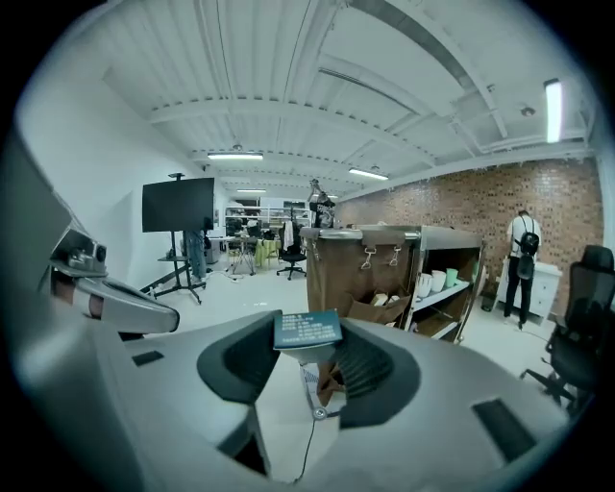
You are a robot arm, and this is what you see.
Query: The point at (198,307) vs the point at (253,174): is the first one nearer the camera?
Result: yes
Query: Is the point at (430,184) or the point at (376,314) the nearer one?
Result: point at (376,314)
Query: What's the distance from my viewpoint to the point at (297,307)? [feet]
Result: 5.9
